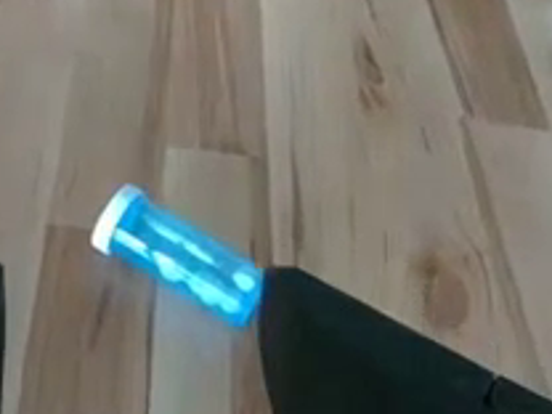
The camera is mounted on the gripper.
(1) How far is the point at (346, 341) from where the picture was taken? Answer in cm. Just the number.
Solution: 9
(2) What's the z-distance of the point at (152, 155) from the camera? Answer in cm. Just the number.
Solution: 36
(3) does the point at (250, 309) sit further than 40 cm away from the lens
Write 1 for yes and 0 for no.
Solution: 0
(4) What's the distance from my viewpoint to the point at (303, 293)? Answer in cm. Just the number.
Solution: 10
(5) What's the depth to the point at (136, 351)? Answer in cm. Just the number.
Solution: 30
